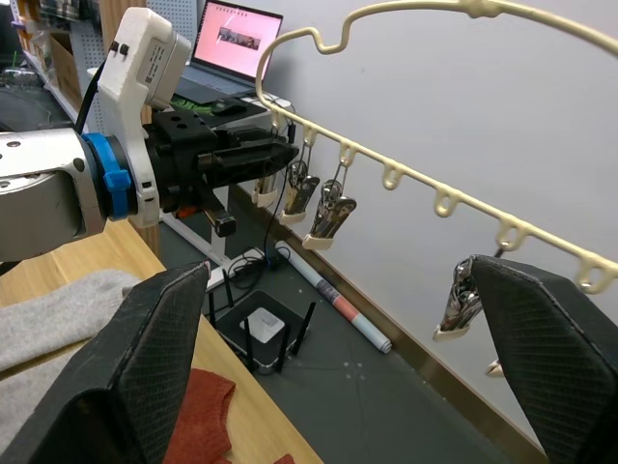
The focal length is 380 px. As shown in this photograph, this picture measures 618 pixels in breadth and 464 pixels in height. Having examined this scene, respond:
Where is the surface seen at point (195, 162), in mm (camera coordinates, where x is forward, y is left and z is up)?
(233, 71, 42)

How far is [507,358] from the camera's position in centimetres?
8.8

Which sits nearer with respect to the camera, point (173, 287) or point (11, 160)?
point (173, 287)

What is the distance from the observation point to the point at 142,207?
0.219m

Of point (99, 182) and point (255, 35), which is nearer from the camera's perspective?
point (99, 182)

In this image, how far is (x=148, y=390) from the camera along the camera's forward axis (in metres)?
0.066

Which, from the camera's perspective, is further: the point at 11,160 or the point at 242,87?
the point at 242,87

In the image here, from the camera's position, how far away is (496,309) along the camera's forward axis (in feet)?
0.305

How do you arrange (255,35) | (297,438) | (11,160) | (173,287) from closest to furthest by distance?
(173,287)
(11,160)
(297,438)
(255,35)

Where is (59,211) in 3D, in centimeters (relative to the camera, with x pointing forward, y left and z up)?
(20.3, 13.7, 1.0)

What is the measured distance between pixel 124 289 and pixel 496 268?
1.386 ft

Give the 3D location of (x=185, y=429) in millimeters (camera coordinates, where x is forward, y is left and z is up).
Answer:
(325, 108, -174)

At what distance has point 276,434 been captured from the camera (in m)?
0.343

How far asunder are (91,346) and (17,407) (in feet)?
1.118

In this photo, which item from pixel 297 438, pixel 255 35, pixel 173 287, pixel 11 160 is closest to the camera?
pixel 173 287

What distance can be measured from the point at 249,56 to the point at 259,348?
950 millimetres

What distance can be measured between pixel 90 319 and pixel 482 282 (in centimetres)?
40.8

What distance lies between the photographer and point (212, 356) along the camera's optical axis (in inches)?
15.53

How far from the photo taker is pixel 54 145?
0.664ft

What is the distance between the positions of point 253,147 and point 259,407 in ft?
0.820

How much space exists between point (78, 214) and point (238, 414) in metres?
0.238

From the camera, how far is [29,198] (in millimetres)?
187

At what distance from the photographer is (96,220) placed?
0.718ft
